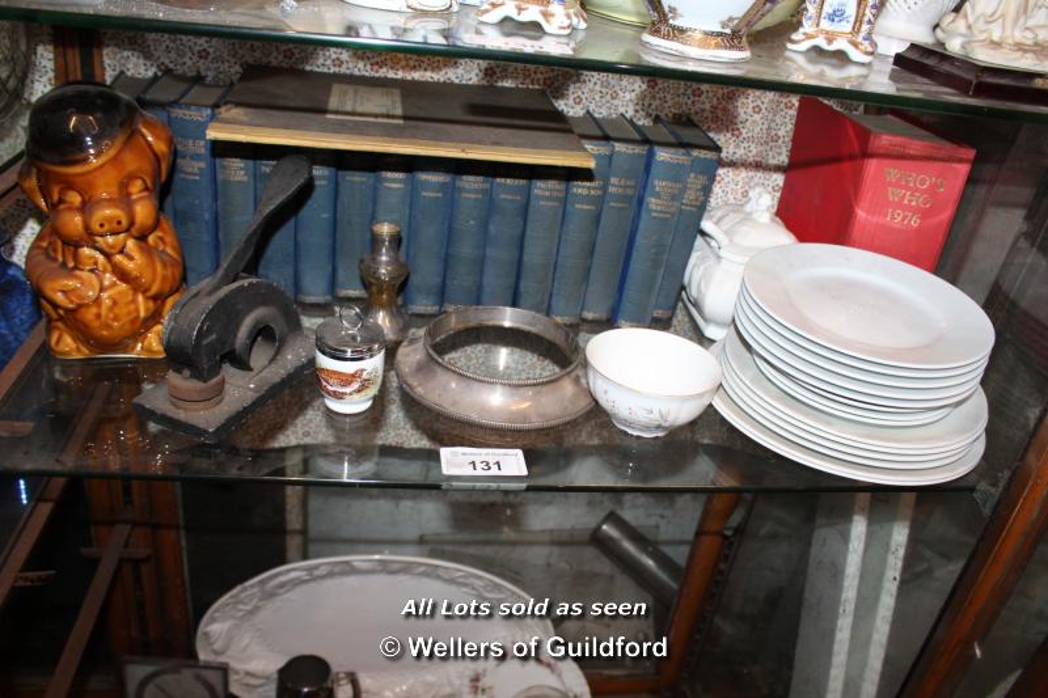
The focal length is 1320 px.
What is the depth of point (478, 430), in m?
1.142
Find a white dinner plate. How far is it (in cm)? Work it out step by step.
Location: (839, 464)
Edges: (715, 409), (964, 474)
Size in the image = √((964 - 715)² + (474 - 409)²) = 257 px
Real size ≈ 22.2 cm
Depth = focal length · real size / size in the image = 1320 · 22.2 / 257 = 114.0 cm
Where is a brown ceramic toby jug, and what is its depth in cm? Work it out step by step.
Location: (101, 223)
Edges: (85, 84), (114, 354)
Size in the image = √((114 - 85)² + (354 - 84)²) = 272 px
Real size ≈ 22.4 cm
Depth = focal length · real size / size in the image = 1320 · 22.4 / 272 = 108.7 cm
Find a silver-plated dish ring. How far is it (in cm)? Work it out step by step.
Location: (494, 390)
Edges: (397, 359), (588, 390)
Size in the image = √((588 - 397)² + (390 - 359)²) = 193 px
Real size ≈ 16.6 cm
Depth = focal length · real size / size in the image = 1320 · 16.6 / 193 = 113.5 cm
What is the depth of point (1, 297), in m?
1.161
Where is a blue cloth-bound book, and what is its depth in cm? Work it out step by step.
Location: (580, 224)
Edges: (565, 321), (591, 117)
Size in the image = √((591 - 565)² + (321 - 117)²) = 206 px
Real size ≈ 19.5 cm
Depth = focal length · real size / size in the image = 1320 · 19.5 / 206 = 125.0 cm
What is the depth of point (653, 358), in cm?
120.0
